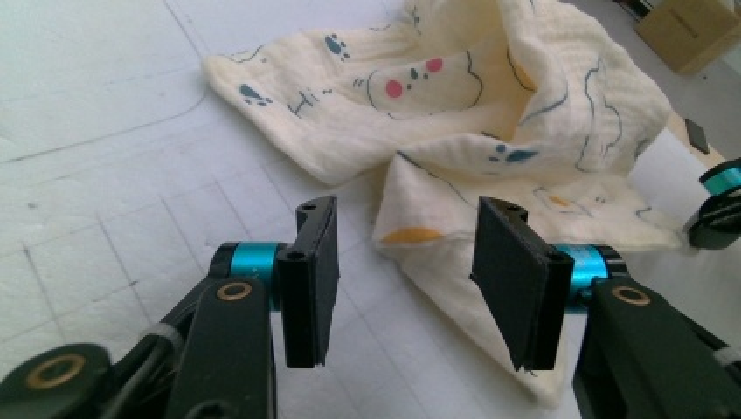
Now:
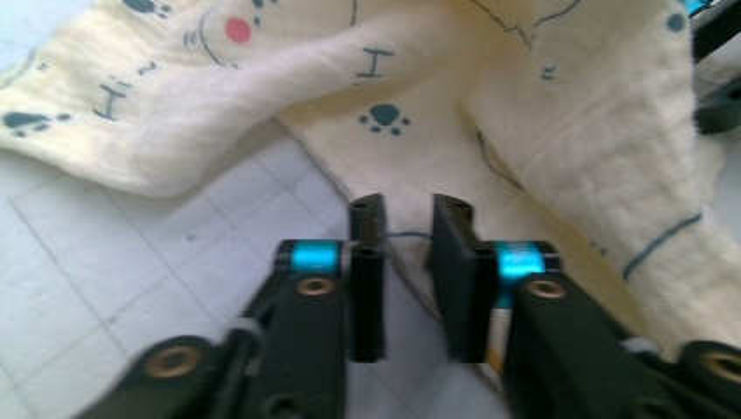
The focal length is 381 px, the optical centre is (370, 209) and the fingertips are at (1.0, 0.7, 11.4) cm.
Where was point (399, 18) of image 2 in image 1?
[501, 110]
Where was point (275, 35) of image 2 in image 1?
[417, 99]
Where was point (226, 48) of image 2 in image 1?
[381, 97]
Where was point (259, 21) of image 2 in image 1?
[410, 88]
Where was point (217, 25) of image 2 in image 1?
[381, 81]
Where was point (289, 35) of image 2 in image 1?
[426, 102]
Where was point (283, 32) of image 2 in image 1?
[423, 99]
